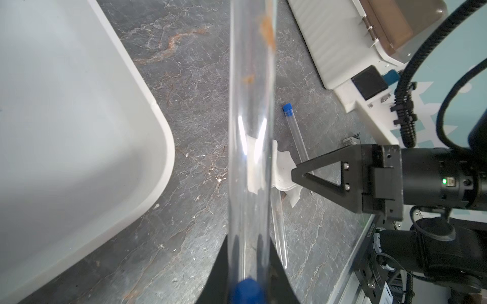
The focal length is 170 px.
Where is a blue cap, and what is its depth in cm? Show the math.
Location: (247, 292)
Opposite edges: (233, 290), (263, 290)
Apparent span = 263 − 233 = 30 px
Physical span ≈ 1.0 cm
Distance from the camera = focal length × physical span / apparent span = 170 × 1.0 / 30 = 5.7 cm
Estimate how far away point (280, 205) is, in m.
0.25
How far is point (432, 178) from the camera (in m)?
0.16
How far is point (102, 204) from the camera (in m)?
0.14
